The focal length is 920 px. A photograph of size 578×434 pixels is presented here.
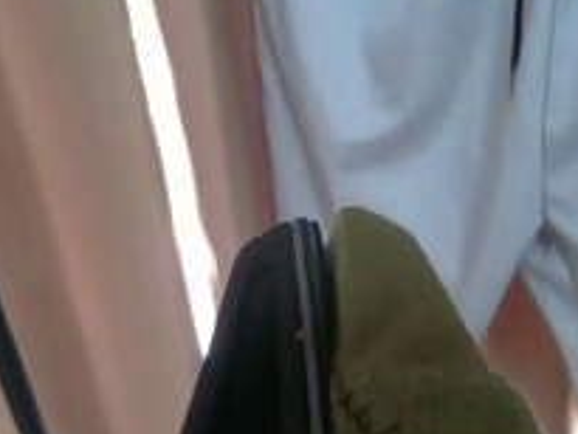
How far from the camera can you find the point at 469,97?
2.165 feet

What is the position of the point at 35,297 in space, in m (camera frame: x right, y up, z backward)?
(-0.259, -0.082, -0.924)

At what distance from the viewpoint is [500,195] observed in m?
0.670

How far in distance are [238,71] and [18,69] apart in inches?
7.57

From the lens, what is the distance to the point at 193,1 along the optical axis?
718 mm

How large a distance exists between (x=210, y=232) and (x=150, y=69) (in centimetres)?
16.8

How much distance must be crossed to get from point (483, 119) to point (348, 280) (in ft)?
1.839

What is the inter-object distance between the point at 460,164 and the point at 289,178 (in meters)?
0.162

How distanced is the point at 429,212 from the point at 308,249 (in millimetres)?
606

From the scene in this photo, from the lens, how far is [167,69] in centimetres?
76.3

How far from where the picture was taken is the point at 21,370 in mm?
689

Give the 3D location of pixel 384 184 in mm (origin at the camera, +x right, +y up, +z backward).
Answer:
(72, 24, -727)

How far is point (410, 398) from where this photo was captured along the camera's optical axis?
0.095 metres

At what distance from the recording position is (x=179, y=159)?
81.4cm

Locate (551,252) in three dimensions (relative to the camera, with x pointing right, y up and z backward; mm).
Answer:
(192, -27, -691)

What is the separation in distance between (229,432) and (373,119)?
0.620m

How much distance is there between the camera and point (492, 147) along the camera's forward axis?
2.170ft

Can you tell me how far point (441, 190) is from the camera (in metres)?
0.709
